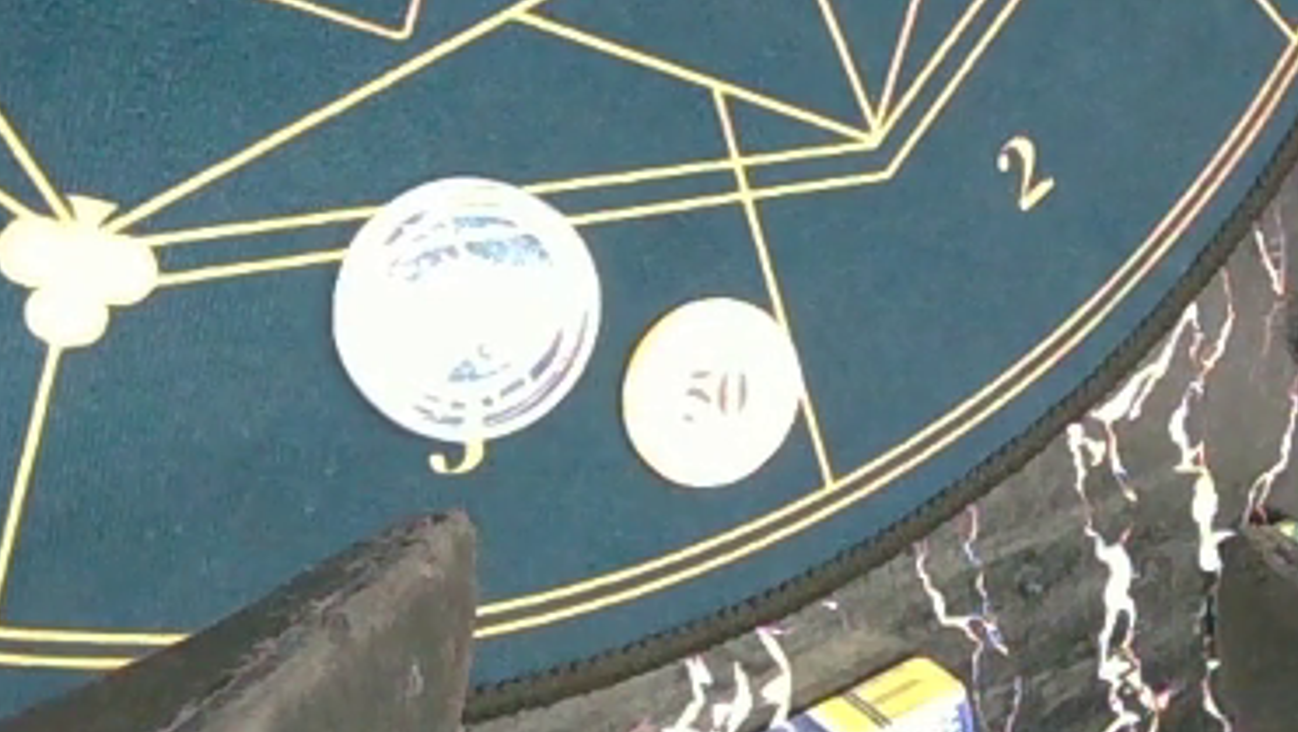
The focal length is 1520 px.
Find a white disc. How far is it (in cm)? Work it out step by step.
Location: (708, 387)
Endpoints: (713, 299), (713, 485)
Span in pixels = 485 - 299 = 186 px
Actual span ~ 4.0 cm
Depth = focal length * actual span / span in pixels = 1520 * 4.0 / 186 = 32.7 cm
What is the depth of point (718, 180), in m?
0.312
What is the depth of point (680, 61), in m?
0.302
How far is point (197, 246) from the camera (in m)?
0.263
